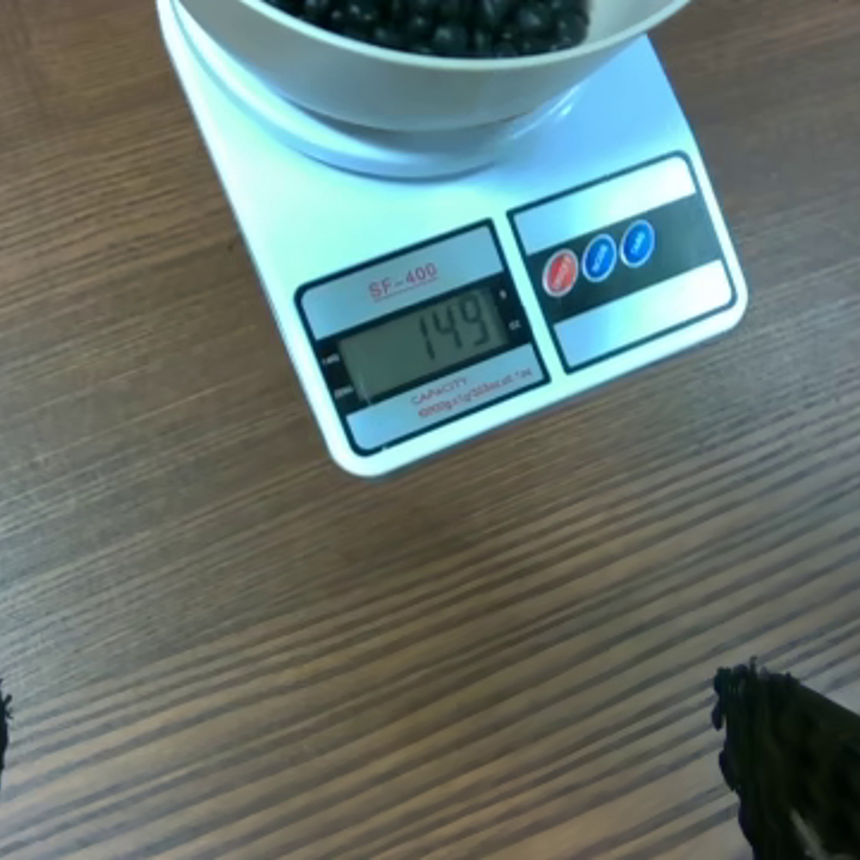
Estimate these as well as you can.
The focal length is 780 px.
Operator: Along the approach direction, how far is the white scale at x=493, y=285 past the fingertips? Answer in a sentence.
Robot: Along the gripper's pointing direction, the white scale at x=493, y=285 lies ahead of the fingertips by 6.7 in.
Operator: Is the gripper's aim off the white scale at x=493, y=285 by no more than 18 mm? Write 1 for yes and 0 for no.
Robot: 0
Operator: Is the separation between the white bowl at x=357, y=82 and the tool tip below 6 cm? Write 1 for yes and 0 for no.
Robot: 0
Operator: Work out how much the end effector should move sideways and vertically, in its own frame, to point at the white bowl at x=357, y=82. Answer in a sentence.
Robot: The sideways and vertical offset from the gripper's axis to the white bowl at x=357, y=82 is 0.2 in left and 2.6 in up.
